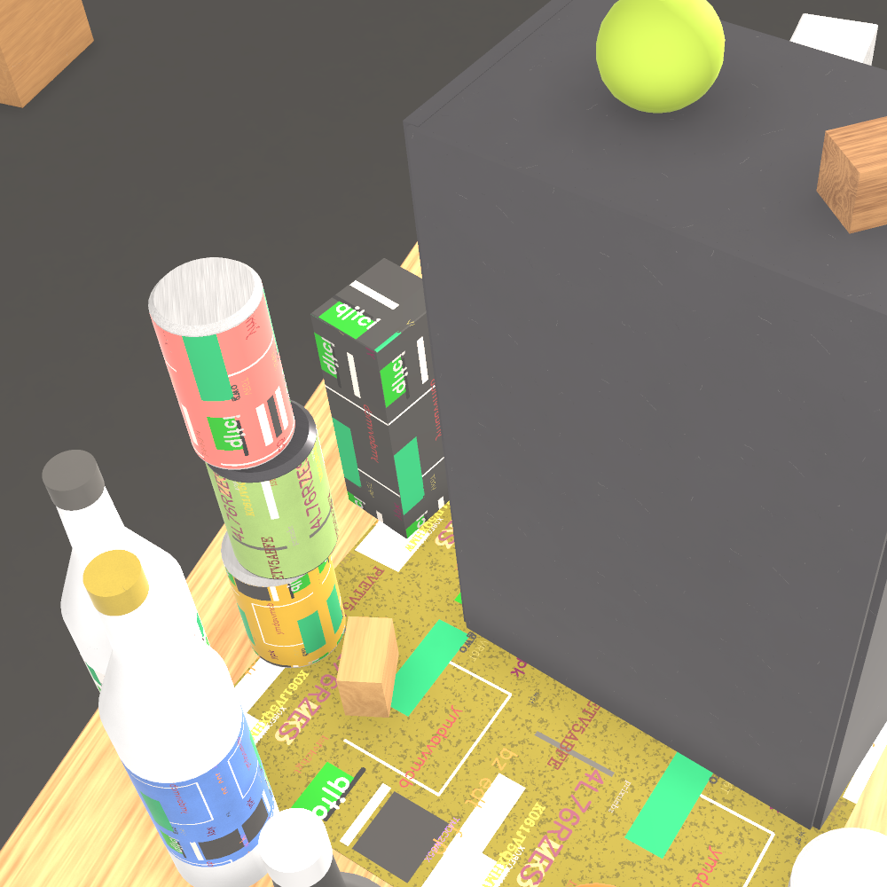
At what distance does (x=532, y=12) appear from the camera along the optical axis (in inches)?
128.32

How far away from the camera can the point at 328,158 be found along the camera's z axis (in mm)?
2934

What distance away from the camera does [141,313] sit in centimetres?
264.4

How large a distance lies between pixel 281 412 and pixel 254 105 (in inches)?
94.56

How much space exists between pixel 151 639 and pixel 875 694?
43.7 centimetres

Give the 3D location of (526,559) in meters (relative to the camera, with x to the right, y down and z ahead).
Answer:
(0.055, 0.076, 0.896)

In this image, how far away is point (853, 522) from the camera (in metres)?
0.669

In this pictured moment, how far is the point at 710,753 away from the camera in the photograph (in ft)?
2.981

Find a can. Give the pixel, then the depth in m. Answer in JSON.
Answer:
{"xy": [223, 361], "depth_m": 0.774}

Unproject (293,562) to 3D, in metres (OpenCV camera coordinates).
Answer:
(-0.100, 0.080, 0.908)

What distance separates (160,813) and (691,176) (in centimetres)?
48.4

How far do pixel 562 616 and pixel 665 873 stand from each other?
177 millimetres

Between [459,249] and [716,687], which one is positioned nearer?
[459,249]

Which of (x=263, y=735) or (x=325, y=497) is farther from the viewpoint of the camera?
(x=263, y=735)

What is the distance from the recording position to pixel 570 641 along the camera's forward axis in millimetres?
930

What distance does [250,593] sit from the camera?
0.939 m

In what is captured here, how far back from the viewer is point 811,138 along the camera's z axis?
0.656m

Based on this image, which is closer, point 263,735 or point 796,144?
point 796,144
